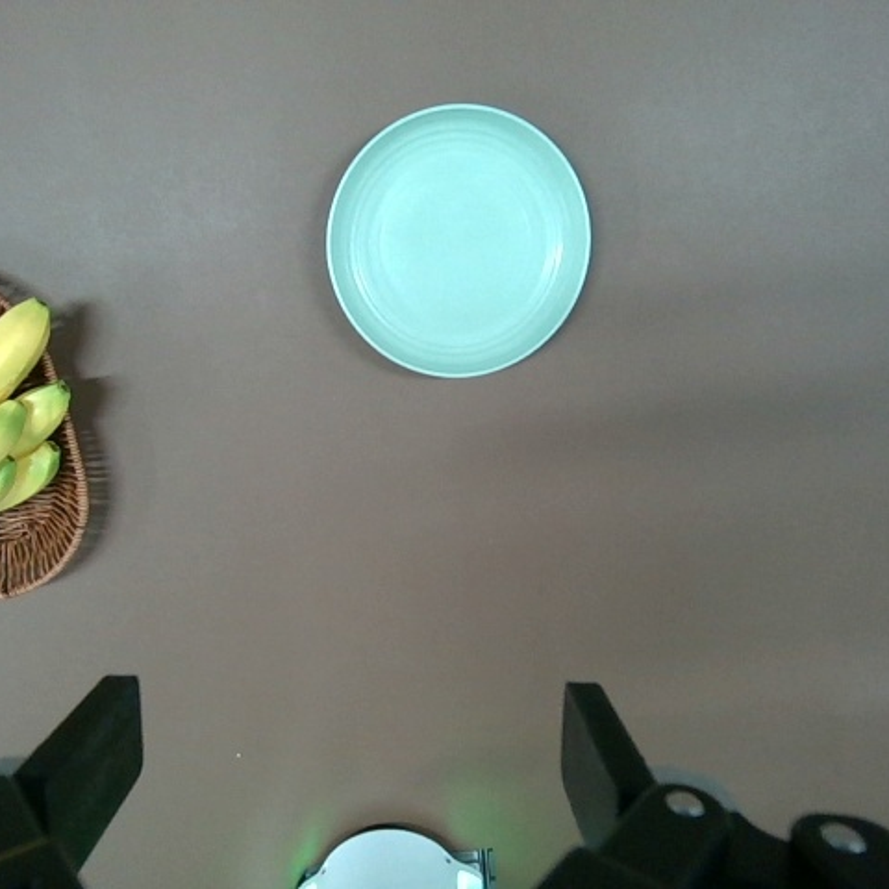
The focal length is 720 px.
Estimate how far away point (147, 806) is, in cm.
70.7
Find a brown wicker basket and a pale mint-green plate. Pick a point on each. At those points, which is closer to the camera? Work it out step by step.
Brown wicker basket: pixel (8, 554), depth ≈ 61.5 cm
Pale mint-green plate: pixel (460, 217), depth ≈ 55.3 cm
Depths: 55.3 < 61.5
Closer to the camera: pale mint-green plate
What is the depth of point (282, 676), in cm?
66.7
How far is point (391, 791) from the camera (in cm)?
70.4
